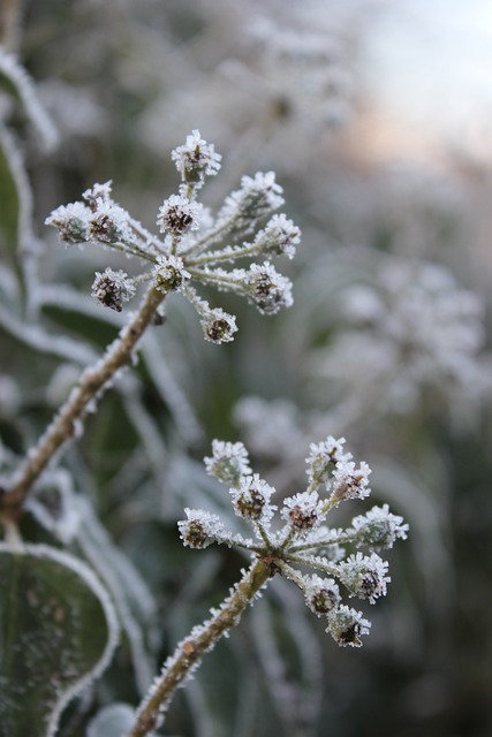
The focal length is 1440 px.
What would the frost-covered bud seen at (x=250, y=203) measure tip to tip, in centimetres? Around 1.2 centimetres
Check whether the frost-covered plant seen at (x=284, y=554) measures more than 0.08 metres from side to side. No
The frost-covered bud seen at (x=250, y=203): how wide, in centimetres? Around 0.7 centimetres
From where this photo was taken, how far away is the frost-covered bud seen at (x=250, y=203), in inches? Around 10.2 inches
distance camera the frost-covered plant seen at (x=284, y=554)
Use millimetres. Around 247 millimetres
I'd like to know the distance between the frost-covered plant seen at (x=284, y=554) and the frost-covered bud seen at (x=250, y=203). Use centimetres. Around 6.3 centimetres
